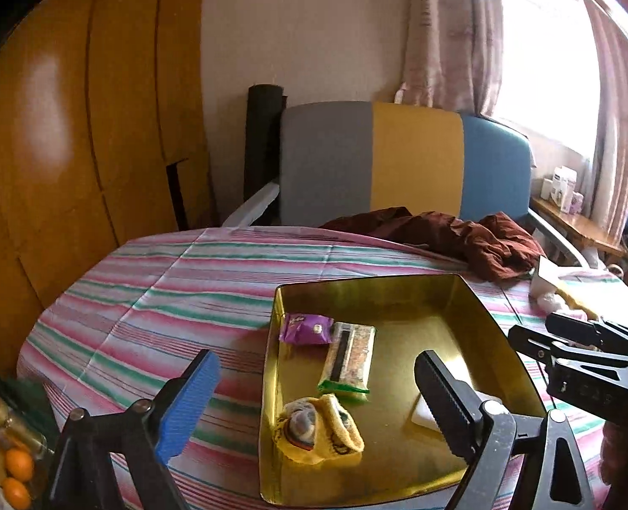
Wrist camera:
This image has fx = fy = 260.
### Find a purple snack packet and give the pixel. Format: JSON
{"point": [305, 329]}

### Compute the depth of the shallow gold metal tray at (477, 321) in camera coordinates. Use centimetres. Format: JSON
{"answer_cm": 29.7}

### how far is it the point at (286, 433) to the shiny gold tray at (401, 295)
Use centimetres. Format: JSON
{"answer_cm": 26.7}

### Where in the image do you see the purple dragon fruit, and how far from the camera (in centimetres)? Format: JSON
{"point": null, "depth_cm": null}

### Checking: how far is the point at (182, 159) from my camera right now? Use centimetres. Format: JSON
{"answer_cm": 109.6}

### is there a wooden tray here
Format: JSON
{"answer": false}

### Depth reading at the striped pink-and-green tablecloth at (158, 304)? Use centimetres. Format: JSON
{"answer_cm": 40.5}

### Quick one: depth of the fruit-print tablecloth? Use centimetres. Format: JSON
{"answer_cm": null}

